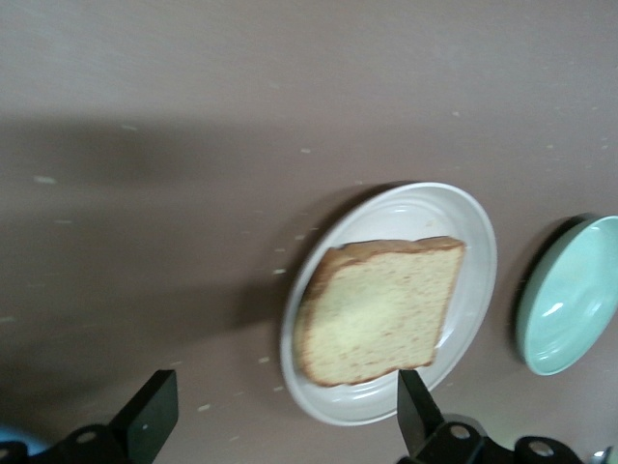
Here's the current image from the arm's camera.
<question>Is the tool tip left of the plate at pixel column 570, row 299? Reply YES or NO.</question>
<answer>YES</answer>
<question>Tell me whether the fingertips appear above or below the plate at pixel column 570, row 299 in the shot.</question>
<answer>below</answer>
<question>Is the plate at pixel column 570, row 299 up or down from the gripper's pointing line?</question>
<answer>down</answer>
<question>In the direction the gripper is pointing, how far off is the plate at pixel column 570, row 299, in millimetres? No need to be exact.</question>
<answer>298</answer>
